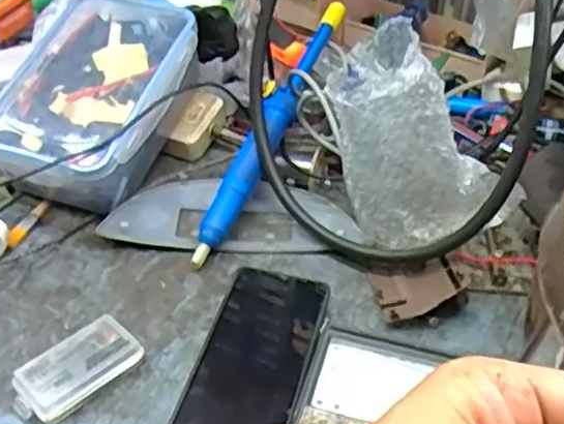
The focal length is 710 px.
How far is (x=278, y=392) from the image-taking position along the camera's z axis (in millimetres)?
497

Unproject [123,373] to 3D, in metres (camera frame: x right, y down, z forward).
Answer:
(-0.112, 0.115, 0.507)

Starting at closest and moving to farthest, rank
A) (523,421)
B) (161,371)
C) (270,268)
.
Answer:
(523,421) → (161,371) → (270,268)

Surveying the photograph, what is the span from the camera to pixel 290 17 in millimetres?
766

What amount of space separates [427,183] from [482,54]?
27.6 cm

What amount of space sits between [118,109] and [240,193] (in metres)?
0.149

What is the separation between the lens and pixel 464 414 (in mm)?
237

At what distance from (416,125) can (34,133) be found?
351mm

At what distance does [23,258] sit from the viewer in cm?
60.3

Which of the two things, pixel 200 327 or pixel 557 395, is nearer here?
pixel 557 395

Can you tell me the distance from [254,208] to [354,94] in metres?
0.212

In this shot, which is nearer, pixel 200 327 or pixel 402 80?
pixel 402 80

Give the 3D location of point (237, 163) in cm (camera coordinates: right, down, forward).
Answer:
(-4.0, -4.3, 63.5)

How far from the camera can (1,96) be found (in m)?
0.627

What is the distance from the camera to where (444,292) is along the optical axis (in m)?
0.538

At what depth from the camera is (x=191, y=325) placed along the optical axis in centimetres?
54.9

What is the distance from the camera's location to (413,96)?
1.600 ft

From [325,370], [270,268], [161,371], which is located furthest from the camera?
[270,268]

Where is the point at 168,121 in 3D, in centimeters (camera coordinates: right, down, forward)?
(-11.0, -8.7, 68.7)

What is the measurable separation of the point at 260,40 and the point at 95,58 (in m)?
0.166

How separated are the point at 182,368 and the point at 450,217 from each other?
0.785 feet

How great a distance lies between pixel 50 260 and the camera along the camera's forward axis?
604mm

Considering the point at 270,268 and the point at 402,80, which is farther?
the point at 270,268
